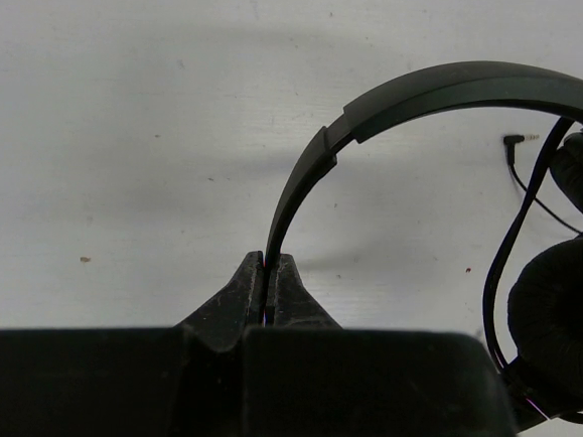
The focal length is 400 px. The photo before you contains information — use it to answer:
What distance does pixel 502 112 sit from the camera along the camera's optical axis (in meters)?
0.31

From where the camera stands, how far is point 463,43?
11.90 inches

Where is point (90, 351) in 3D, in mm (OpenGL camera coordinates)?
(-17, -11, -33)

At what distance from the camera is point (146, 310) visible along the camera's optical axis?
11.37 inches

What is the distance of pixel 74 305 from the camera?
280mm

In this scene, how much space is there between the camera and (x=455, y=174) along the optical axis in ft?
1.03

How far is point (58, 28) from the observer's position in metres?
0.26

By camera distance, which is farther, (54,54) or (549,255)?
(54,54)

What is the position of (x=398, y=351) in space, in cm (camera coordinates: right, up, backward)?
(0.9, -1.1, -3.4)

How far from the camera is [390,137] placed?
30.2 cm

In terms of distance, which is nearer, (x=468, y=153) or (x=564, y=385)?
(x=564, y=385)

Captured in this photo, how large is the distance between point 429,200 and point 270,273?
0.23m

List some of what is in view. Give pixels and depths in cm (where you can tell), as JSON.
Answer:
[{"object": "thin curved headband", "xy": [455, 84], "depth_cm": 9.5}, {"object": "round padded earcups", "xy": [562, 314], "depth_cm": 16.7}, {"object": "thin black cord", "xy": [497, 262]}]

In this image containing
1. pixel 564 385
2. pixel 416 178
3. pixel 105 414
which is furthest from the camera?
pixel 416 178

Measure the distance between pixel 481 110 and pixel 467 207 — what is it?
78mm

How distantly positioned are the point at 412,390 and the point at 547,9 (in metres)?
0.38

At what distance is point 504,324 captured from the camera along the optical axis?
33.9 cm

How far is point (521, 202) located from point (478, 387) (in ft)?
1.13
